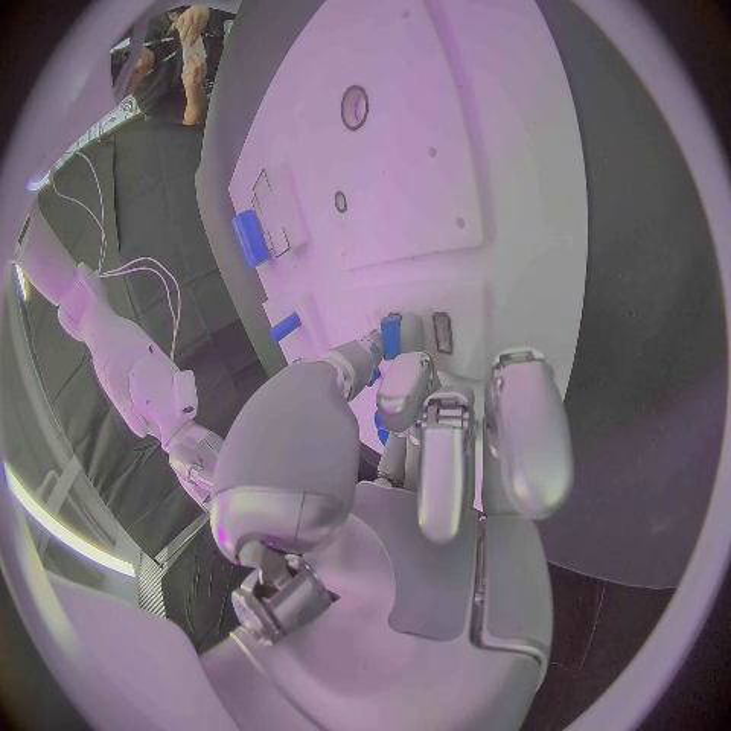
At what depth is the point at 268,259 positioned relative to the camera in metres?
0.245

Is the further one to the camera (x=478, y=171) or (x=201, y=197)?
(x=201, y=197)

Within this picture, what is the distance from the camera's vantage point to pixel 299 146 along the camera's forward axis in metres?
0.125

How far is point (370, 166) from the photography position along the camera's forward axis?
3.88 inches

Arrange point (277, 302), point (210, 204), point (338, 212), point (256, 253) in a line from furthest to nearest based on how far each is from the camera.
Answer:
point (210, 204), point (277, 302), point (256, 253), point (338, 212)

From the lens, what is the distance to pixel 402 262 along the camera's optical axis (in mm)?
125

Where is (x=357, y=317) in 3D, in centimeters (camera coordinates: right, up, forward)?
(-1.0, 3.5, 17.8)

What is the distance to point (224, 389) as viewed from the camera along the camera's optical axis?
0.970 metres

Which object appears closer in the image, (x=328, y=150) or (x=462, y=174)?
(x=462, y=174)

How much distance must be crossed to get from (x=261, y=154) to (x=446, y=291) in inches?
8.83

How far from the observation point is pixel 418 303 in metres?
0.125

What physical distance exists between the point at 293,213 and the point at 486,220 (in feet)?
0.521

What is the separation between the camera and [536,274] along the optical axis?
0.076 metres

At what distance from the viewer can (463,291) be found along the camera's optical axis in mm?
102

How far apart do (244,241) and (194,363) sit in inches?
36.55

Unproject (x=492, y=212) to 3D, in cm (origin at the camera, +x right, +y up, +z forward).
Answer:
(5.8, 5.8, 7.7)

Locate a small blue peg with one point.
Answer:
(392, 334)

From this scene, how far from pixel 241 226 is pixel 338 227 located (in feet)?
0.529
